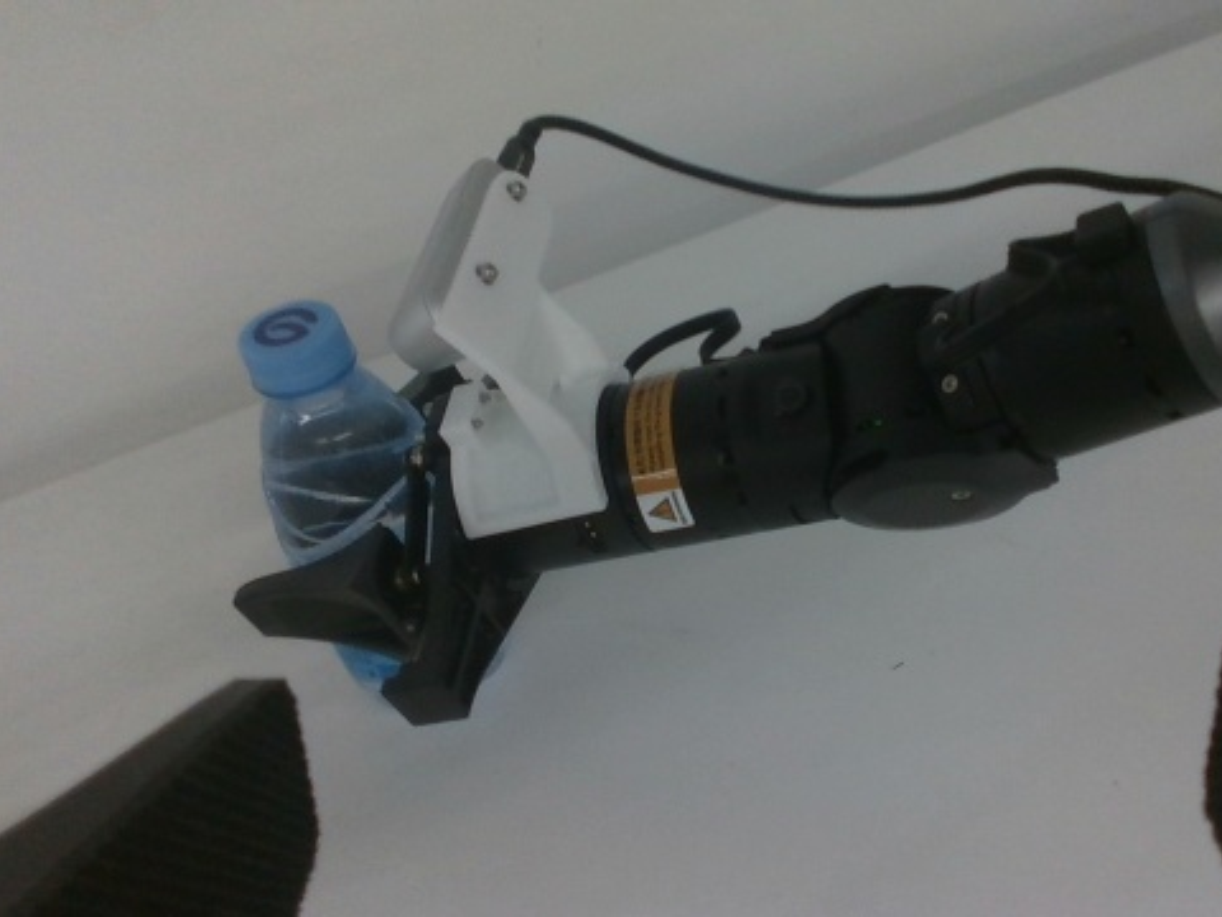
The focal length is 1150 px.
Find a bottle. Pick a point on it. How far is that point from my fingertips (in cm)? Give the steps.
Where the fingertips would meet: pixel (758, 741), depth ≈ 11.9 cm
Bottle: pixel (339, 431), depth ≈ 35.9 cm
Forward = object depth − fingertip depth = 35.9 − 11.9 = 24.0 cm
Right of the fingertips ≈ -12.3 cm
Down from the fingertips ≈ -3.9 cm
Distance = √(forward² + right² + down²) = √(24.0² + (-12.3)² + (-3.9)²) = 27.2 cm
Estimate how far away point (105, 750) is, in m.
0.46
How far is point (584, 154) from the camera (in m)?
0.66
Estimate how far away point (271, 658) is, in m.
0.48
